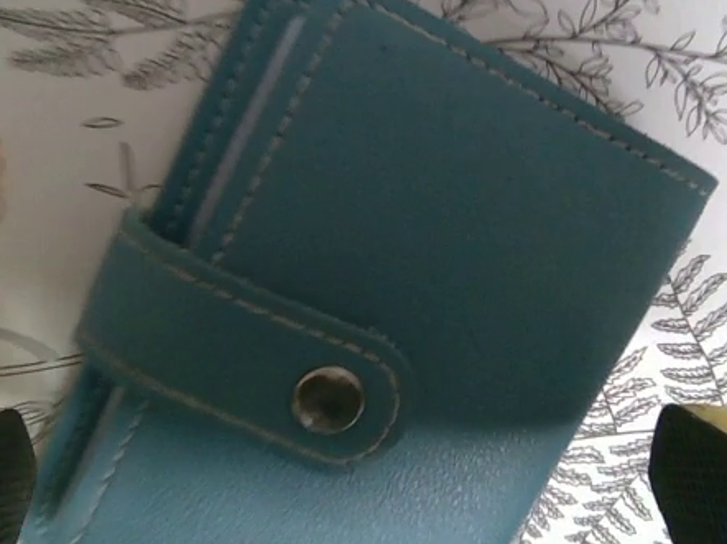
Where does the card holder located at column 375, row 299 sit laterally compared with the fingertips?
Right: 0.2 inches.
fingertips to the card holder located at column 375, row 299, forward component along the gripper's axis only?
0.2 inches.
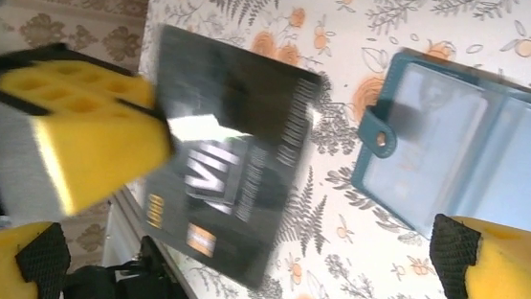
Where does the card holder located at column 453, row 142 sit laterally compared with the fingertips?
Right: 4.8 inches.
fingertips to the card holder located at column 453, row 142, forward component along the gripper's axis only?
4.5 inches.
